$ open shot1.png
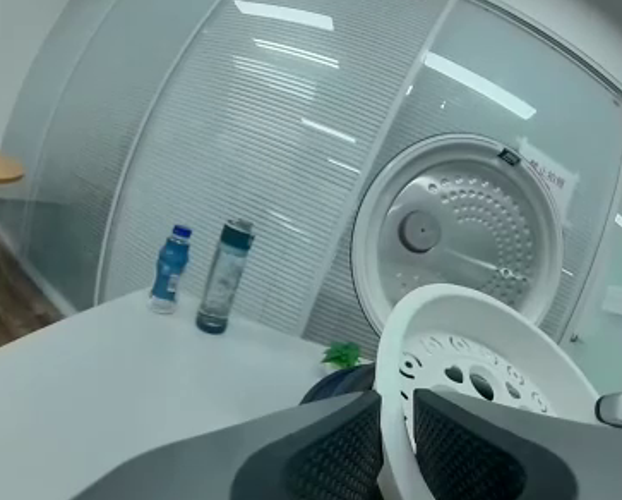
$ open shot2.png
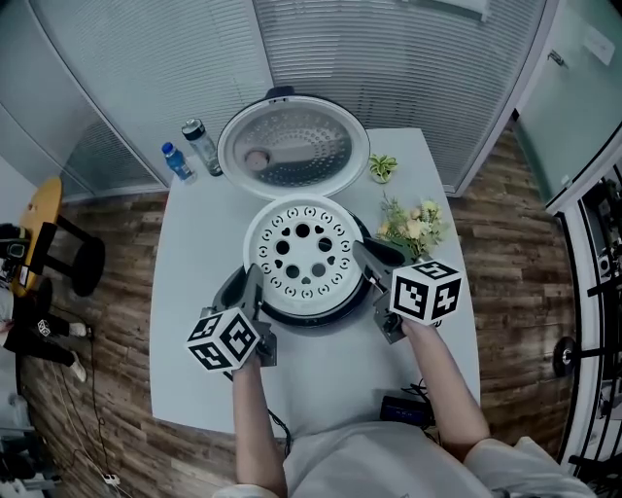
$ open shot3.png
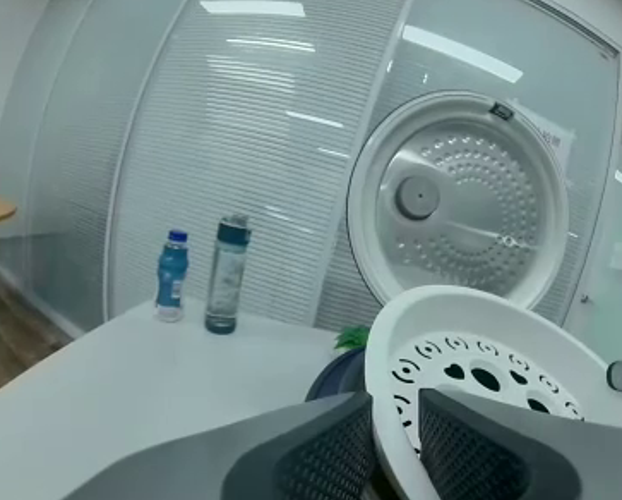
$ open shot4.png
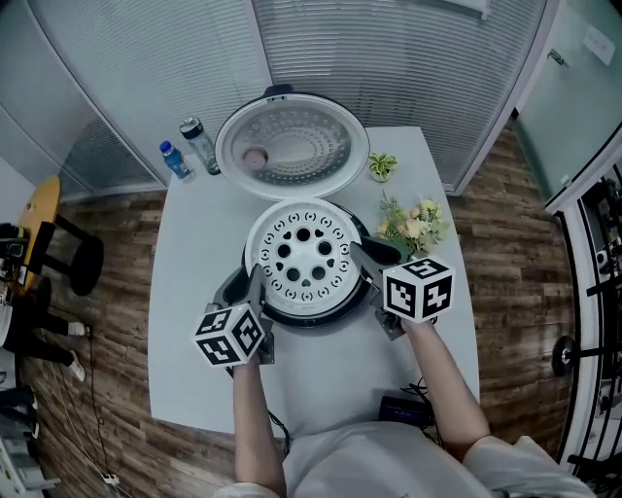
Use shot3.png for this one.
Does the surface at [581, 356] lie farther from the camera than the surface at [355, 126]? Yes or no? no
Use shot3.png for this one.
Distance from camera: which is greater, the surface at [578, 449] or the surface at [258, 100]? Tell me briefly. the surface at [258, 100]
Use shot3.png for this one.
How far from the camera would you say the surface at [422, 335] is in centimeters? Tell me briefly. Maybe 14.5 cm.
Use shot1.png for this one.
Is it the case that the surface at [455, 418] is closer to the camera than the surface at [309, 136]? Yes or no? yes
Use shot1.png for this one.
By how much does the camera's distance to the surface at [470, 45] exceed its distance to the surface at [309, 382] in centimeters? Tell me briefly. About 21.3 cm.
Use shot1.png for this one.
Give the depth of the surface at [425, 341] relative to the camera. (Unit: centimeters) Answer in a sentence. That's 14.2 cm.
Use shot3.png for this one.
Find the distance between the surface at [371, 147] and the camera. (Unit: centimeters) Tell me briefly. 27.4 cm or so.
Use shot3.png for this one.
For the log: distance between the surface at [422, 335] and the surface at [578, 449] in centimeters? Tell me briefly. Straight line: 11.4 cm.
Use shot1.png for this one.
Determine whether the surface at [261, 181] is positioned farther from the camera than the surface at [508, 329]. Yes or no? yes
